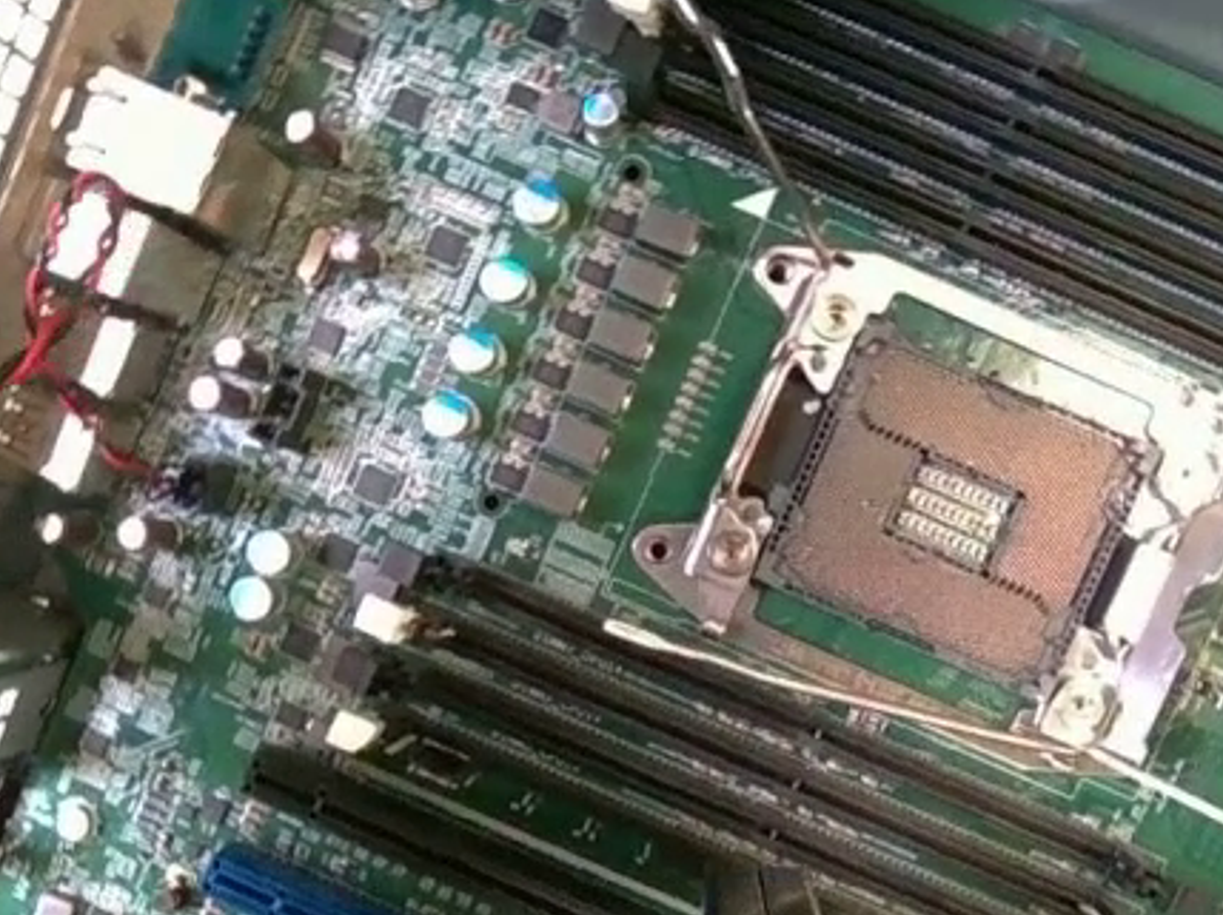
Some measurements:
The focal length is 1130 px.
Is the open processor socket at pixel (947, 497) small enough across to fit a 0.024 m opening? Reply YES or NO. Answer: NO
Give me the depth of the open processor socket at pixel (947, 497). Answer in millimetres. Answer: Somewhere near 208 mm.
